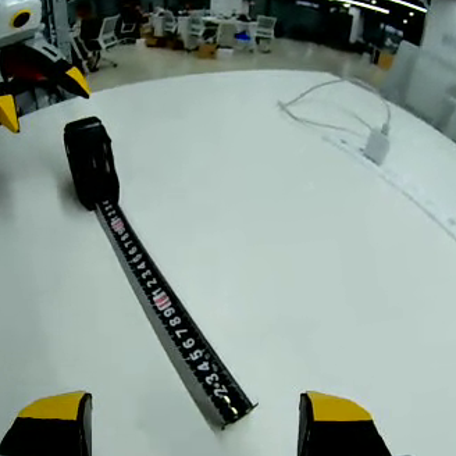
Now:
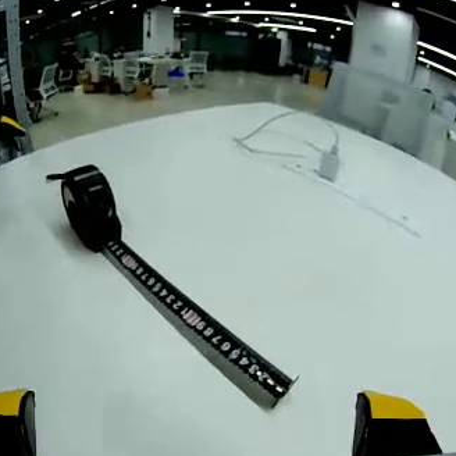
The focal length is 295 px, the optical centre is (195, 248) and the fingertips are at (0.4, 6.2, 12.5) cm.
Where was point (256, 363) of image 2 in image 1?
[217, 372]
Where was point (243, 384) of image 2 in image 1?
[196, 393]
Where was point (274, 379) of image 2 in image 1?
[232, 396]
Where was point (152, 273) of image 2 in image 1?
[135, 241]
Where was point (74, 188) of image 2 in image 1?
[72, 139]
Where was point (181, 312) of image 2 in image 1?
[153, 292]
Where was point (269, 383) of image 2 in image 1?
[225, 399]
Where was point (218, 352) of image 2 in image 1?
[178, 348]
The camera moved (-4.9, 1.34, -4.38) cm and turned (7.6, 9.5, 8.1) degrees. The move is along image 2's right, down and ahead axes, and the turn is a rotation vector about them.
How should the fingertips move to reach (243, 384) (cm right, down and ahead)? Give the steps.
Same point in image 1: (196, 393)
Lens distortion: large, but it mostly cancels out here
Without the rotation = (196, 393) rotated by (-7.6, -9.5, -8.1) degrees = (170, 448)
Shift in x = 170 − 243 = -73 px
Pixels from centre = 170 − 195 = -25 px
Depth = (focal length × move right − pixels from centre × move ahead) / shift = (295 × (-4.9) − (-25) × (-4.38)) / (-73) = (-1445.5 − 109.5) / (-73) = -1555 / (-73) = 21.3 cm
Right of the camera ≈ 3.8 cm
Down from the camera ≈ 10.7 cm
Offset = (right, down, depth) − fingertips = (3.8, 10.7, 21.3) − (0.4, 6.2, 12.5) = (3.4, 4.5, 8.8) cm
Would the fingertips close on that exact spot? no
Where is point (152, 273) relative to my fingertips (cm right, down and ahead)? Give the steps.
Same point in image 1: (135, 241)
Lens distortion: small
Without the rotation = (135, 241) rotated by (-7.6, -9.5, -8.1) degrees = (84, 294)
Shift in x = 84 − 152 = -68 px
Pixels from centre = 84 − 195 = -111 px
Depth = (focal length × move right − pixels from centre × move ahead) / shift = (295 × (-4.9) − (-111) × (-4.38)) / (-68) = (-1445.5 − 486.18) / (-68) = -1931.68 / (-68) = 28.4 cm
Right of the camera = (x − centre x) × depth / focal length = (152 − 195) × 28.4 / 295 = -4.1 cm
Down from the camera = (y − centre y) × depth / focal length = (273 − 248) × 28.4 / 295 = 2.4 cm
Offset = (right, down, depth) − fingertips = (-4.1, 2.4, 28.4) − (0.4, 6.2, 12.5) = (-4.5, -3.8, 15.9) cm
Would the fingertips close on that exact spot? no
